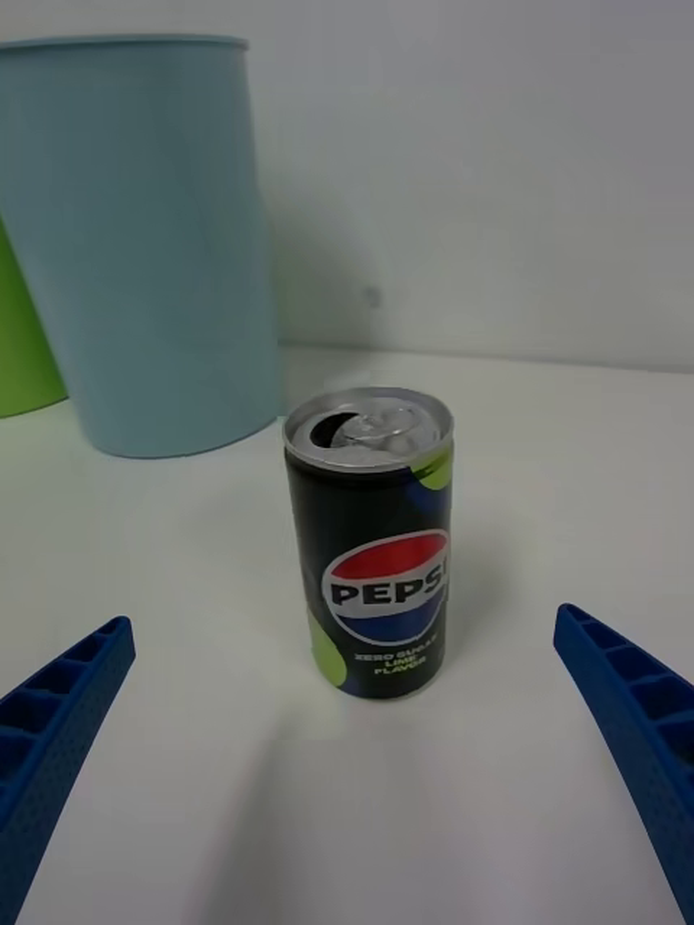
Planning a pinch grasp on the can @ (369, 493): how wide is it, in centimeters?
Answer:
4.8 centimeters
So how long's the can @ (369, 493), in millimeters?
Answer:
110 millimeters
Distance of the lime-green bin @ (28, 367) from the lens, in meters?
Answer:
0.435 meters
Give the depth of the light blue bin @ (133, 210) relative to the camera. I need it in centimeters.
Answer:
29.3 centimeters
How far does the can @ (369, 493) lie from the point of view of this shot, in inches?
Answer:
6.2 inches
